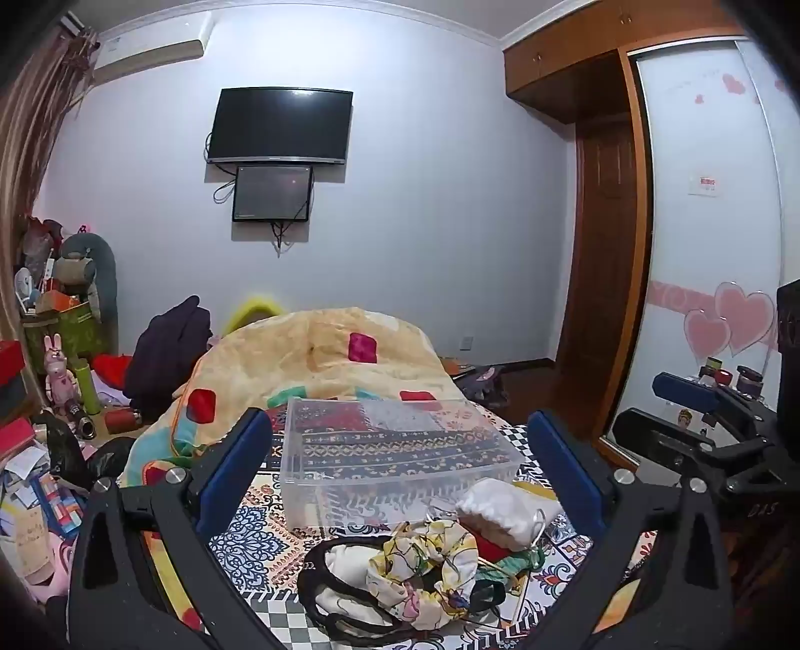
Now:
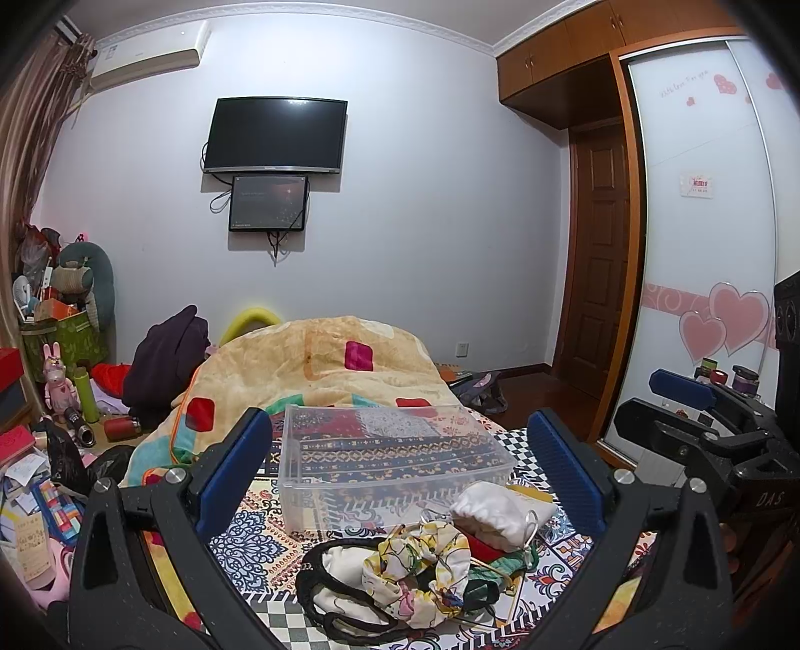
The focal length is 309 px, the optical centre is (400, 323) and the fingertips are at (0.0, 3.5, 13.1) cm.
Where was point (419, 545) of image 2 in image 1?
[426, 544]
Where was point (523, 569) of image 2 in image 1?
[529, 569]
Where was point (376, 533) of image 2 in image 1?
[379, 530]
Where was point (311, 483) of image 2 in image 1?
[314, 479]
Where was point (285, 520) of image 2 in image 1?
[286, 516]
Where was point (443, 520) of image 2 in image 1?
[449, 518]
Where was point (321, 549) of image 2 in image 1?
[324, 548]
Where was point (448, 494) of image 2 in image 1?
[453, 491]
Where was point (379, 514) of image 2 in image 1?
[383, 510]
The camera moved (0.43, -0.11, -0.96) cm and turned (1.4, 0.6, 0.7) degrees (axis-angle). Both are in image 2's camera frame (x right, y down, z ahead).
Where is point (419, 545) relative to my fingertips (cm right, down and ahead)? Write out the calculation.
Match in image 1: (426, 544)
Lens distortion: large, but it mostly cancels out here
Corrected for the turn = (426, 544) rotated by (-1.4, -0.6, -0.7) degrees = (426, 555)
Shift in y = 555 − 545 = 10 px
Pixels from centre = 555 − 323 = 232 px
Depth = (focal length × move down − pixels from centre × move ahead) ÷ shift = (309 × (-0.11) − 232 × (-0.96)) ÷ 10 = (-33.99 − (-222.72)) ÷ 10 = 188.73 ÷ 10 = 18.9 cm
Right of the camera ≈ 1.4 cm
Down from the camera ≈ 16.8 cm
Offset = (right, down, depth) − fingertips = (1.4, 16.8, 18.9) − (0.0, 3.5, 13.1) = (1.4, 13.3, 5.8) cm
Between the fingers? no
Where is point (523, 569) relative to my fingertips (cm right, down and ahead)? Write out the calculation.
Match in image 1: (529, 569)
Lens distortion: large, but it mostly cancels out here
Corrected for the turn = (529, 569) rotated by (-1.4, -0.6, -0.7) degrees = (531, 579)
Shift in y = 579 − 569 = 10 px
Pixels from centre = 579 − 323 = 256 px
Depth = (focal length × move down − pixels from centre × move ahead) ÷ shift = (309 × (-0.11) − 256 × (-0.96)) ÷ 10 = (-33.99 − (-245.76)) ÷ 10 = 211.77 ÷ 10 = 21.2 cm
Right of the camera ≈ 12.1 cm
Down from the camera ≈ 24.3 cm
Offset = (right, down, depth) − fingertips = (12.1, 24.3, 21.2) − (0.0, 3.5, 13.1) = (12.1, 20.8, 8.1) cm
Between the fingers? no
